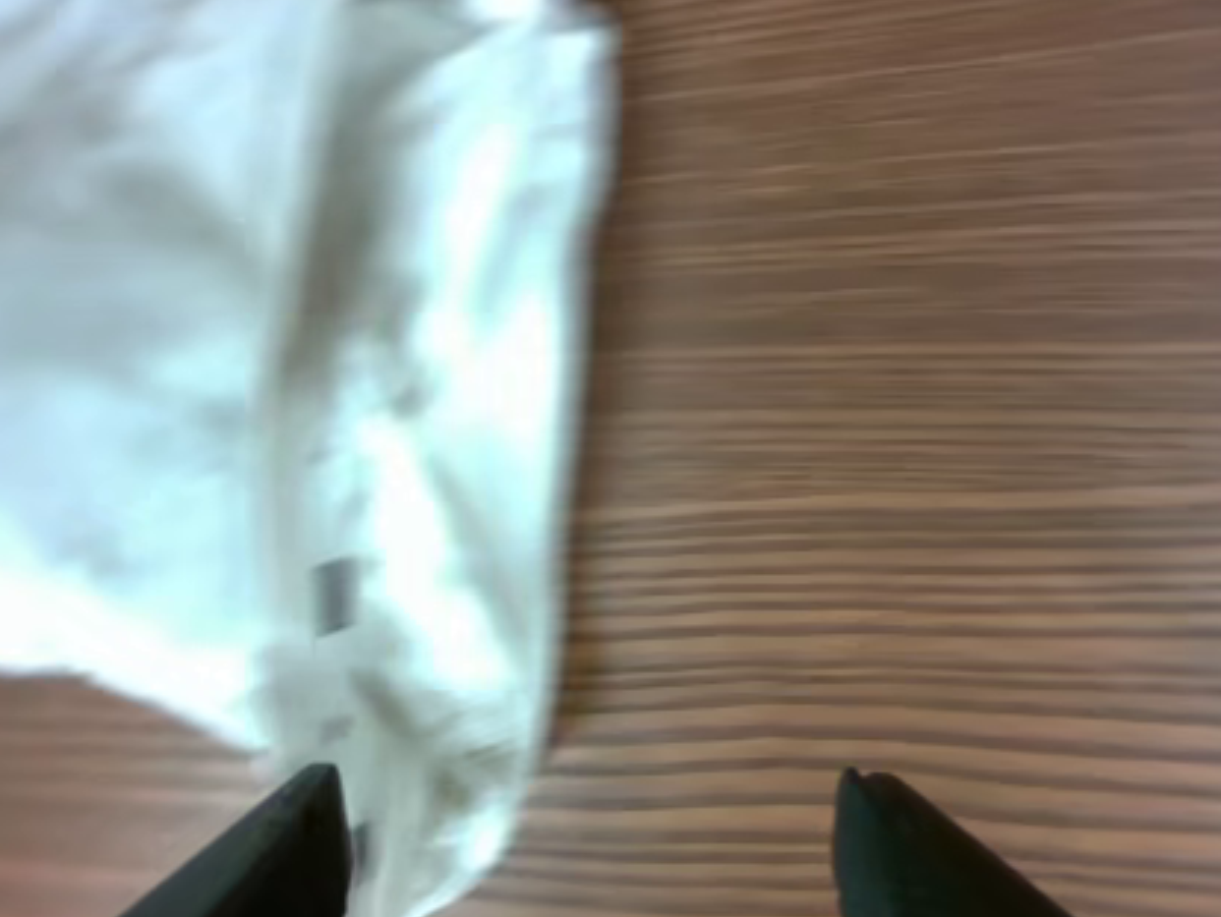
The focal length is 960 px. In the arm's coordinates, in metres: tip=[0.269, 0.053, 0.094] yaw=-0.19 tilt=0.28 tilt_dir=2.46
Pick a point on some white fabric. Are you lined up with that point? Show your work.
White fabric: at (134, 201)
Going straight down, the gripper lands at: (744, 486)
Offset right in the image ≈ -0.136 m
Offset up in the image ≈ 0.054 m
Image right, in the arm's axes = (cos(yaw), sin(yaw)) = (cos(-0.19), sin(-0.19)) = (0.982, -0.189)
Image up, in the arm's axes = (-sin(yaw), cos(yaw)) = (0.189, 0.982)
Move = offset right · image right + offset up · image up = -0.136 · (0.982, -0.189) + 0.054 · (0.189, 0.982) = (-0.123, 0.079) m
New position = tip + move = (0.269, 0.053) + (-0.123, 0.079) = (0.146, 0.132) m
Distance to move = √((-0.123)² + 0.079²) = 0.146 m
Lined up (within 0.02 m)? 0.146 ≥ 0.02, so no
